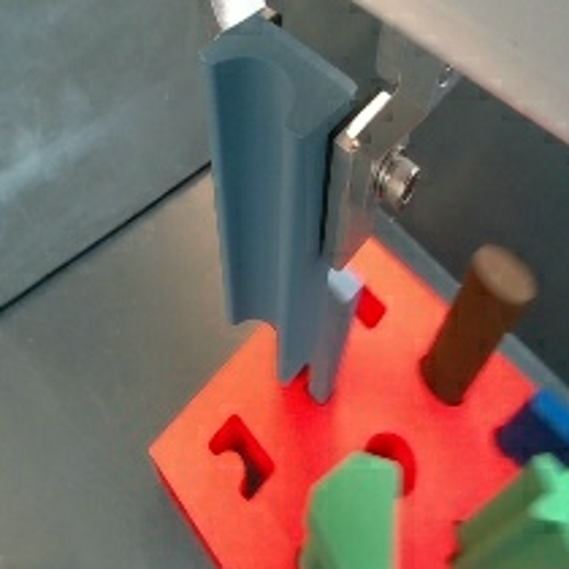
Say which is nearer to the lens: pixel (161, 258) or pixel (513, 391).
Pixel (513, 391)
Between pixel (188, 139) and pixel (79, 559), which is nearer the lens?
Pixel (79, 559)
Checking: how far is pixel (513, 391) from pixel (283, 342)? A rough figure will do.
24 cm
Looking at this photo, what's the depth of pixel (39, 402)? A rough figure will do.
35 cm
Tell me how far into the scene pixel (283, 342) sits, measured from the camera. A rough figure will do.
16 cm
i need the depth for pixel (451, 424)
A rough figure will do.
31 cm
